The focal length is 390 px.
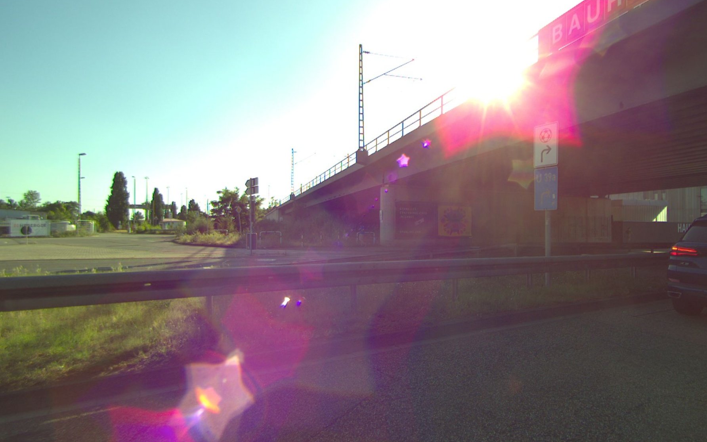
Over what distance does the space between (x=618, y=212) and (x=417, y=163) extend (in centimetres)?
3134

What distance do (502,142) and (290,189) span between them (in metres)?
56.9

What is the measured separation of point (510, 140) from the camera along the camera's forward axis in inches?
663

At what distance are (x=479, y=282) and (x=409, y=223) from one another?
23483 millimetres

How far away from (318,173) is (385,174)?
17918 millimetres

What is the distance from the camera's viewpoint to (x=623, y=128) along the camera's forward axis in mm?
15048

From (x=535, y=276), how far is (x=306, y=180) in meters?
50.4

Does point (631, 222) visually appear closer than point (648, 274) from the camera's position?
No

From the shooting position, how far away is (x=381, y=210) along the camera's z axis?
101ft

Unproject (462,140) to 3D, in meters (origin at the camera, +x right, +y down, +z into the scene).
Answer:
(5.85, -4.19, 20.89)

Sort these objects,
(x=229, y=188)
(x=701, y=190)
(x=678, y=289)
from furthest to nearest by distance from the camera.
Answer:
(x=701, y=190) → (x=229, y=188) → (x=678, y=289)

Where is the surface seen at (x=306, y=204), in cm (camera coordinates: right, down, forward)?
(-851, -295, 7205)

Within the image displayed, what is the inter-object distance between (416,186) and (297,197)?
42724 mm

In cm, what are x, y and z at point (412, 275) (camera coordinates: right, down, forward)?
(88, 78, 582)

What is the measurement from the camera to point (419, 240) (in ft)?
104

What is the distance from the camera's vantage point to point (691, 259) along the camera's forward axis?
239 inches

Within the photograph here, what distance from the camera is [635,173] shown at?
27.6 metres

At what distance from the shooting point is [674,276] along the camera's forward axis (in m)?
6.36

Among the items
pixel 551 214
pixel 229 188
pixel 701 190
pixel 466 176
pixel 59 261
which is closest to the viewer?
pixel 59 261

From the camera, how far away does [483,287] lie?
730 cm

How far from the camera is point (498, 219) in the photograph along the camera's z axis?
35.2 meters

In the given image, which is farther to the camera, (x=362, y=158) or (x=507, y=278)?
(x=362, y=158)

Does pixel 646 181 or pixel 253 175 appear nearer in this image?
pixel 253 175
